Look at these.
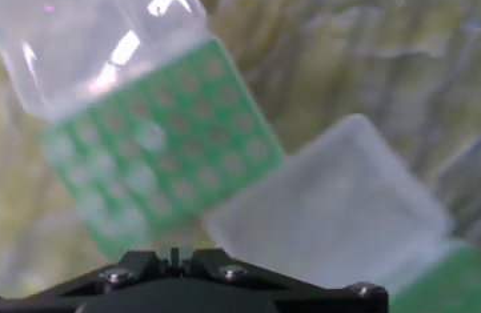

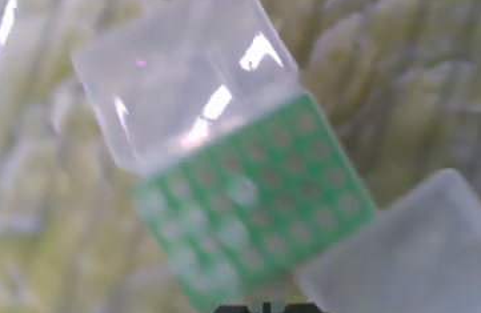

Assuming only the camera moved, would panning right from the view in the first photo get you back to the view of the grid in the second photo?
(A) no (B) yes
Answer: (A) no
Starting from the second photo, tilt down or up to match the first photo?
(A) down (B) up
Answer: (A) down
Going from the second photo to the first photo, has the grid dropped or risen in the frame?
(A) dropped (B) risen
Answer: (B) risen
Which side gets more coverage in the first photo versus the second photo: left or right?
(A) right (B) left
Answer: (A) right
